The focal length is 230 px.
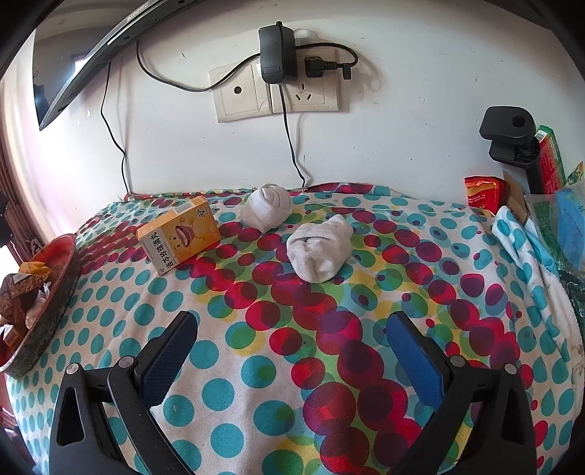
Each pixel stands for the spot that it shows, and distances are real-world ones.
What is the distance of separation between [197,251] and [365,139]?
9.67 inches

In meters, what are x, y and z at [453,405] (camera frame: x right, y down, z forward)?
(0.047, 0.046, 0.040)

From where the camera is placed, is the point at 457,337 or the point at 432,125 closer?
the point at 457,337

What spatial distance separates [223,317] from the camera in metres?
0.171

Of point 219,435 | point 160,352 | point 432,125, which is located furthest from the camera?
point 432,125

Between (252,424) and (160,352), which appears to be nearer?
(160,352)

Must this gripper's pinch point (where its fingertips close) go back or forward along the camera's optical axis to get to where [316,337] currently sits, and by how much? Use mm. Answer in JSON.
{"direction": "forward", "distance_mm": 20}

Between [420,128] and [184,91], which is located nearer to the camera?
[420,128]

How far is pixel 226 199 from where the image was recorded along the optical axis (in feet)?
1.081

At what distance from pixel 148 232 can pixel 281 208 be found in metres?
0.141

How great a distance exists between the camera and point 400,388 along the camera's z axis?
0.110 meters

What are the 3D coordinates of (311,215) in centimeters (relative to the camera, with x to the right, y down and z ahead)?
(2.4, -3.9, 26.7)

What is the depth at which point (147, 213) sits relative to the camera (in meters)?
0.345

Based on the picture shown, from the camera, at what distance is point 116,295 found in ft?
0.650

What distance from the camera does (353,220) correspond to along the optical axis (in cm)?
25.1

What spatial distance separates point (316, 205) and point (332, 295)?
142 mm

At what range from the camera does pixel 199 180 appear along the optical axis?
354 millimetres

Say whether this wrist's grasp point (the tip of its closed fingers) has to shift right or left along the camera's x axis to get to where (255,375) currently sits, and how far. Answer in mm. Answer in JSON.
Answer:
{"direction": "left", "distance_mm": 25}

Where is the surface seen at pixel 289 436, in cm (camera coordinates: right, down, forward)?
(-0.1, 11.0, 9.7)

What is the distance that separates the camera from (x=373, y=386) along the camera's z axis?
0.114 meters

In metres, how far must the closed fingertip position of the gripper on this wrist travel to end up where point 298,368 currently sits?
0.043

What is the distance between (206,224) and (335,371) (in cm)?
19.0

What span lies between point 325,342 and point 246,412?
0.233 ft

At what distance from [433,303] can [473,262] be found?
0.251 ft

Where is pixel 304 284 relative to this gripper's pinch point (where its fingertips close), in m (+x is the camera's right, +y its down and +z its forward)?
(0.010, -0.005, 0.060)

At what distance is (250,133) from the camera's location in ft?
0.925

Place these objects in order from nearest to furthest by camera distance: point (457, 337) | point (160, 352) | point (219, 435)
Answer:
1. point (160, 352)
2. point (219, 435)
3. point (457, 337)
